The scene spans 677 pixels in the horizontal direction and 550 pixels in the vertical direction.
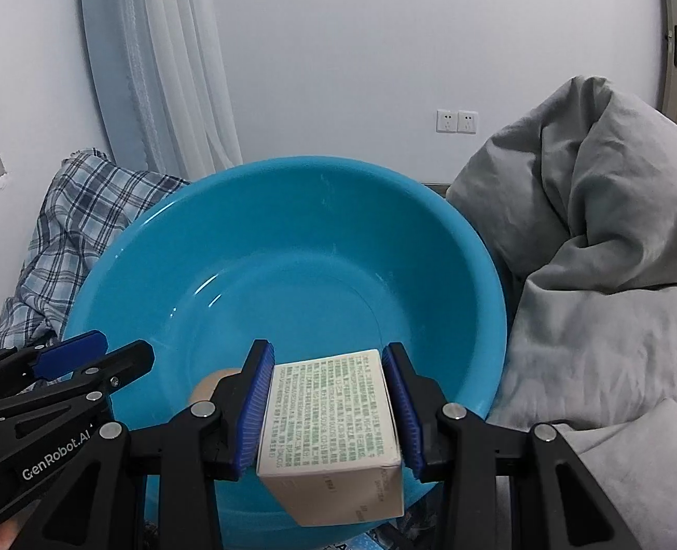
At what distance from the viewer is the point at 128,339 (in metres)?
0.244

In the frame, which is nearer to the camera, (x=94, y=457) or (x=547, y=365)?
(x=94, y=457)

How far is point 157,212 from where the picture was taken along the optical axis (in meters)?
0.286

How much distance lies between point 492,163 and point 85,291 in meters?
0.394

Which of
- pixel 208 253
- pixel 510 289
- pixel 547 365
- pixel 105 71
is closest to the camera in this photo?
pixel 547 365

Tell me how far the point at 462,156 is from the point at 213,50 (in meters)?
1.010

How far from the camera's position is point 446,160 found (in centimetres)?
121.2

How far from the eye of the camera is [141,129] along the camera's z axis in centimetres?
56.6

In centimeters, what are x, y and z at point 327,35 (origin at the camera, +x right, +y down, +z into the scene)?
(-2.8, -84.5, 89.7)

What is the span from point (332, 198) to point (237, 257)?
12.4 cm

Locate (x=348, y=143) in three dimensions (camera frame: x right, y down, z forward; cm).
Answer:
(4.5, -52.0, 119.5)

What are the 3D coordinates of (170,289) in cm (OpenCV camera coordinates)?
(-17.3, 1.6, 29.8)

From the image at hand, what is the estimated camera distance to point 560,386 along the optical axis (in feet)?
0.404

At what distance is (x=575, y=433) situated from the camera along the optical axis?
0.327ft

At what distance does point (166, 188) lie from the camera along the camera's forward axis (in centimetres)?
42.5

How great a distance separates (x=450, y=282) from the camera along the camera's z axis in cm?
23.2

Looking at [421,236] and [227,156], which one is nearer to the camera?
[421,236]

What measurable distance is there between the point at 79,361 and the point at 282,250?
0.819ft

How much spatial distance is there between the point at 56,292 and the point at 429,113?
124.3cm

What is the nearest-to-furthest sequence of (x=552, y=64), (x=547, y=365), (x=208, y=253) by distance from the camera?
1. (x=547, y=365)
2. (x=208, y=253)
3. (x=552, y=64)

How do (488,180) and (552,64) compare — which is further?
(552,64)

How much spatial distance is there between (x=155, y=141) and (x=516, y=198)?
729mm

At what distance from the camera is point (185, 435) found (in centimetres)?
6.4
